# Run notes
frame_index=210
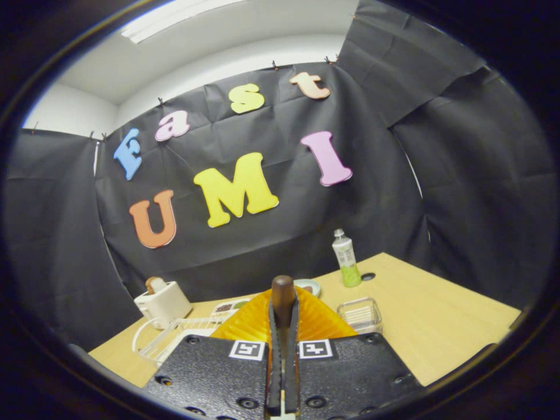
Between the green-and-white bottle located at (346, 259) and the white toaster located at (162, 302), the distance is 64.3 cm.
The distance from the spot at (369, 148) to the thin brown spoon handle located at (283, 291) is 96.0 cm.
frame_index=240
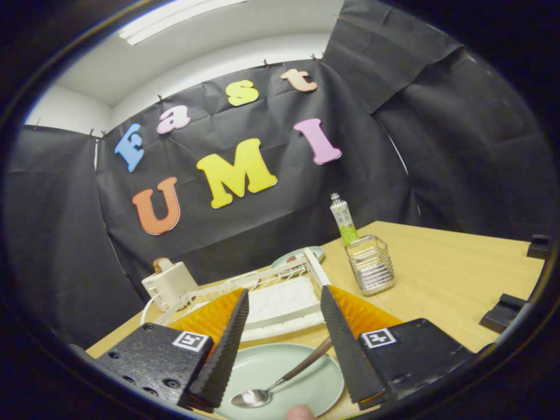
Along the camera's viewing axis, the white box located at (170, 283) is 51.2 cm out.
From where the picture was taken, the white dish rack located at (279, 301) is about 39.3 cm away.
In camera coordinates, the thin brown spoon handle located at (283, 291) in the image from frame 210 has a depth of 10.3 cm.
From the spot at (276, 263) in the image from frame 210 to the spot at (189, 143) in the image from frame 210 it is 80.8 cm.
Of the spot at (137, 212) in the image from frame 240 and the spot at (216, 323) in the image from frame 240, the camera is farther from the spot at (137, 212) in the image from frame 240.
